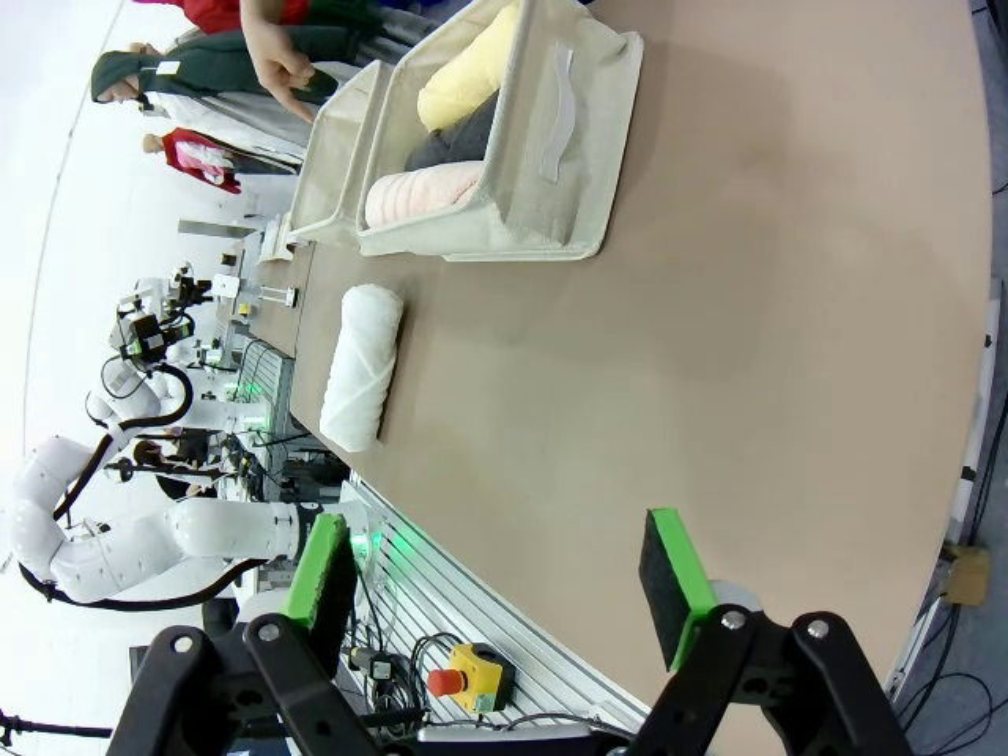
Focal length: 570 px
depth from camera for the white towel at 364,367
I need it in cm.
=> 70.9 cm.
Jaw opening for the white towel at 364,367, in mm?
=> 85 mm.
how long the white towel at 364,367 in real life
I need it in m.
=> 0.222 m.
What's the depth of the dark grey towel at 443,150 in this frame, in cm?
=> 53.5 cm.
